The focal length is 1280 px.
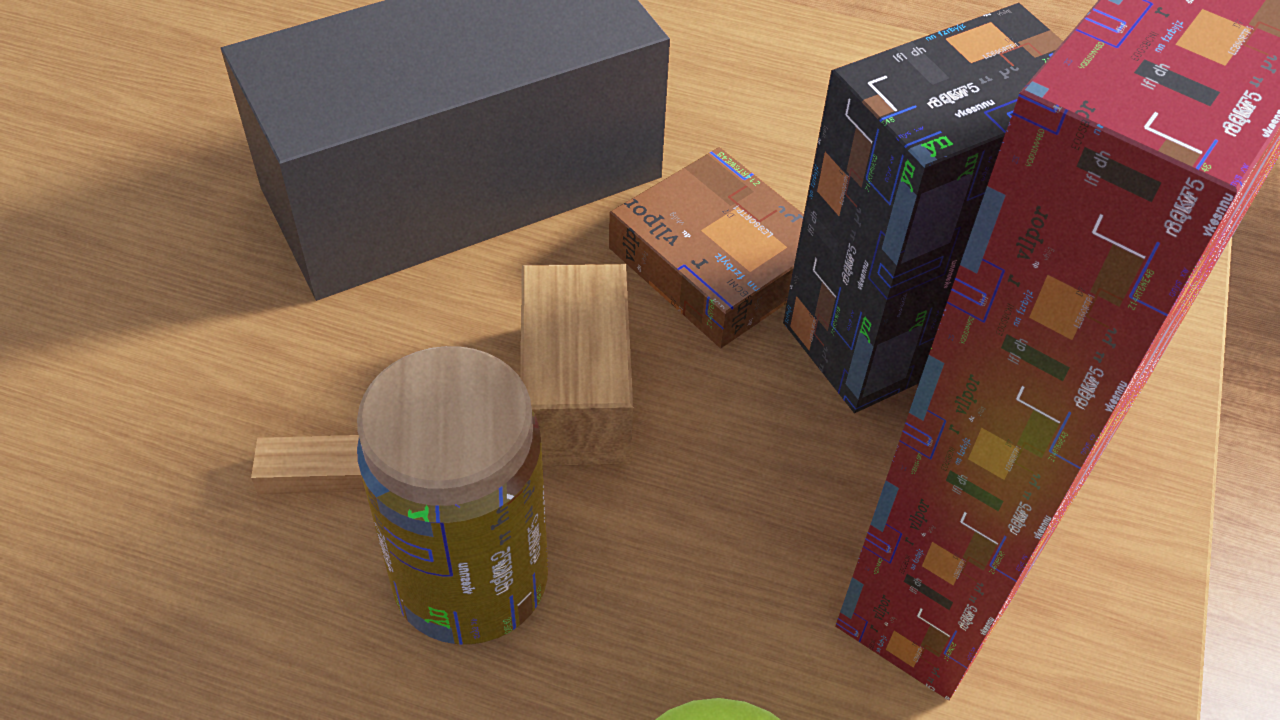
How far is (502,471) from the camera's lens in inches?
17.07

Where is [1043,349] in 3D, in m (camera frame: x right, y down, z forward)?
(0.112, -0.003, 0.353)

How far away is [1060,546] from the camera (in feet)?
1.834

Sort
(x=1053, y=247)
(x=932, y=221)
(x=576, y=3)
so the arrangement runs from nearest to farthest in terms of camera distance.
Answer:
(x=1053, y=247)
(x=932, y=221)
(x=576, y=3)

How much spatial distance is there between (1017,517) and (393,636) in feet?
0.846

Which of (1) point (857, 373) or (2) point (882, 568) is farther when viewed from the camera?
(1) point (857, 373)

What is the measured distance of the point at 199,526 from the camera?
55.2 cm

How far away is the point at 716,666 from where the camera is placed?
20.48 inches

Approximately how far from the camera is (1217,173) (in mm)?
287

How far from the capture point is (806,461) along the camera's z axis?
58.2 centimetres

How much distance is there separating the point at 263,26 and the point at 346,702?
0.430 meters

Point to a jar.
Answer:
(456,492)

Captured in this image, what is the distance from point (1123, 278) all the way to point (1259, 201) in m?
1.536

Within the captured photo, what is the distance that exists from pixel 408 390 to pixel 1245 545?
118.3 centimetres

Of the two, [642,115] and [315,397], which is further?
[642,115]

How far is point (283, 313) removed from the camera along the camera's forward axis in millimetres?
625

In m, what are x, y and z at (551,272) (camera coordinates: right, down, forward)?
(-0.040, -0.040, 0.584)

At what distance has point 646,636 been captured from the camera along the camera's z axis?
0.527m
